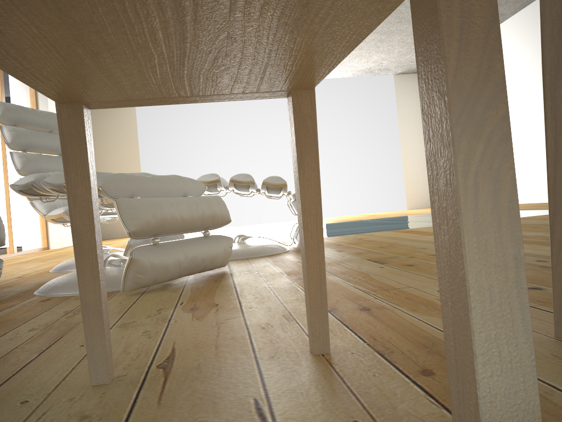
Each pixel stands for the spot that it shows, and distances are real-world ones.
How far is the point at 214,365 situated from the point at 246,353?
2.6 inches

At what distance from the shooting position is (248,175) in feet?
7.86

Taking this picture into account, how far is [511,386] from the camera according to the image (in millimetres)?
294

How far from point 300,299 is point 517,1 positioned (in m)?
6.06

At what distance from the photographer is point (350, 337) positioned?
2.63ft

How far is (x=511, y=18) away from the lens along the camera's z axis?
636 cm

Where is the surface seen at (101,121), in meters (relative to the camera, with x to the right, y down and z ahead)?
(-2.98, -1.24, 8.06)

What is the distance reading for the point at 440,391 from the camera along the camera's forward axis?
21.6 inches

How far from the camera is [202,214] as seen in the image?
177 cm

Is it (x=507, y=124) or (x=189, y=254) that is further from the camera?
(x=189, y=254)

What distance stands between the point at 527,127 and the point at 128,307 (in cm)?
621

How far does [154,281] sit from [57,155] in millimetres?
1860

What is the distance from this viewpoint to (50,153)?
2954 millimetres

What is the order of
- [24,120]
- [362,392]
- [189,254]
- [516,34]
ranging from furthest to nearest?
[516,34] > [24,120] > [189,254] > [362,392]

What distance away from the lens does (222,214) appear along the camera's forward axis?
188 cm

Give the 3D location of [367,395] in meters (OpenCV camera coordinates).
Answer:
(0.10, 0.23, 0.56)

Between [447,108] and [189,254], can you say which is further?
[189,254]

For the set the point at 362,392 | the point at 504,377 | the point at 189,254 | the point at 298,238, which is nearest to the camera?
the point at 504,377

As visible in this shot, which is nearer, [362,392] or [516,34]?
[362,392]

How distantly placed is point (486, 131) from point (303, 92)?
0.42m

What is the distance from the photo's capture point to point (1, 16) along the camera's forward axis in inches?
14.6

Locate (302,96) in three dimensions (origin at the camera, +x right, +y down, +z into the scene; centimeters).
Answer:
(3, -14, 69)

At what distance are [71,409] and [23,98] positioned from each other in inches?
229
